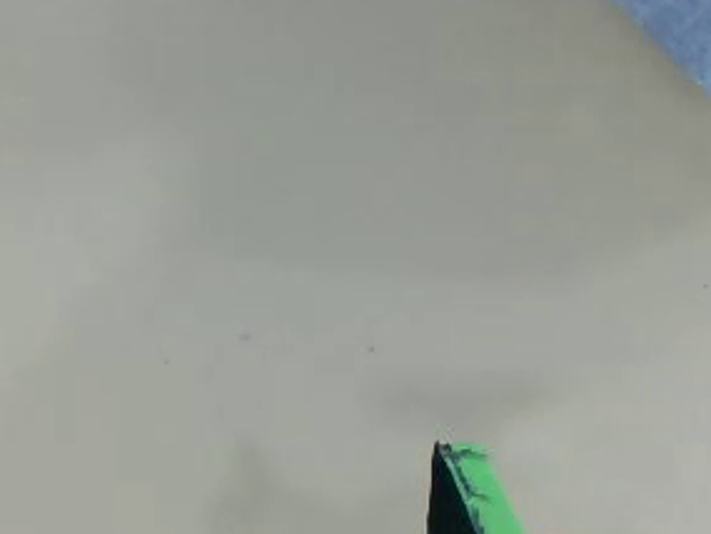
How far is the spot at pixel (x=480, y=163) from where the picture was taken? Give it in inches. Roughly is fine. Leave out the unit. 18
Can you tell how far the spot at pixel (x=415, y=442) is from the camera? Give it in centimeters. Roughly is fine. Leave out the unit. 44
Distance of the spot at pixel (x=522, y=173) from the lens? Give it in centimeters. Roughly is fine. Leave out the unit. 45
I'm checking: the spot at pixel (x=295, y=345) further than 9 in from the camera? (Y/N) Y
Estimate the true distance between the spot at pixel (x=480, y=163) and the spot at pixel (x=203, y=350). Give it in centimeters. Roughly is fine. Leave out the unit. 16
